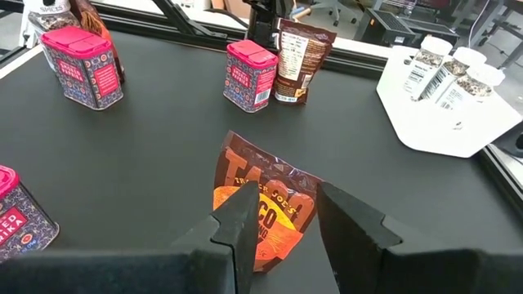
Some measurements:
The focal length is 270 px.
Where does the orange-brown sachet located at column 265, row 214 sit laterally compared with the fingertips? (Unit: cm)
left 0.8

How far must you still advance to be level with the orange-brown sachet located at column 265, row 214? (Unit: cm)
6.7

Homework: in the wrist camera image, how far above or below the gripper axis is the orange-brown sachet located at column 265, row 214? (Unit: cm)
down 5.7

